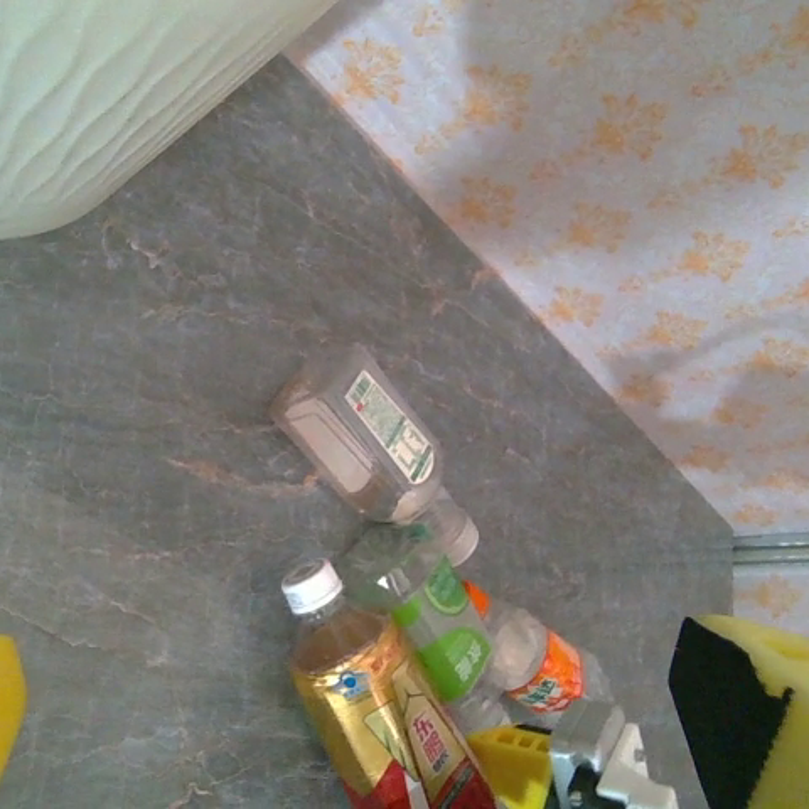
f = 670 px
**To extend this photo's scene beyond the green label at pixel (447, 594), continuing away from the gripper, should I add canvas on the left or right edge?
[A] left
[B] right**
B

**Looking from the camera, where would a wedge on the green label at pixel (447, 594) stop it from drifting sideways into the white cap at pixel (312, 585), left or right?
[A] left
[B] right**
A

